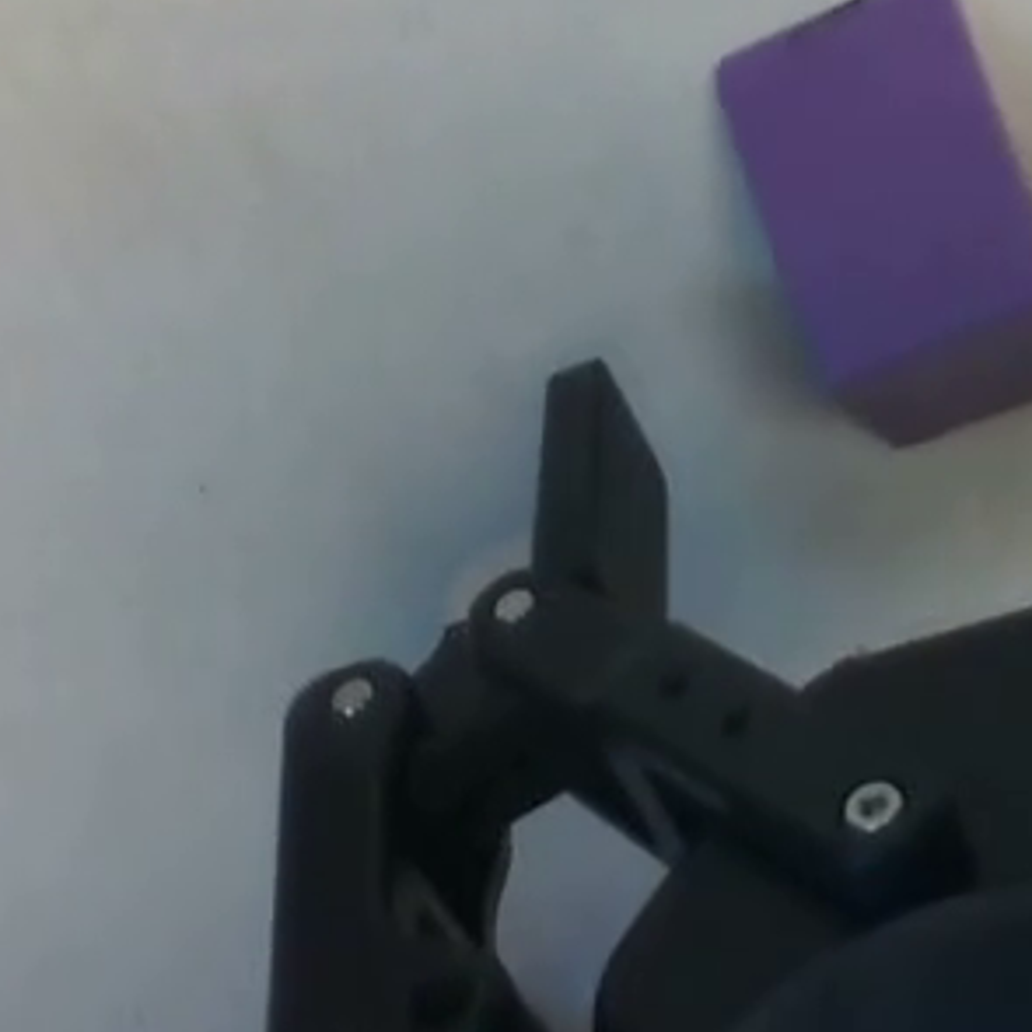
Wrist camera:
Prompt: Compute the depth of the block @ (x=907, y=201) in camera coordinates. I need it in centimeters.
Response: Around 23.5 centimeters

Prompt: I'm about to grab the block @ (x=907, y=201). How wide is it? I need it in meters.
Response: Around 0.029 meters

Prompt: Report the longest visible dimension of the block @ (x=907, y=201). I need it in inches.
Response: Around 2.1 inches

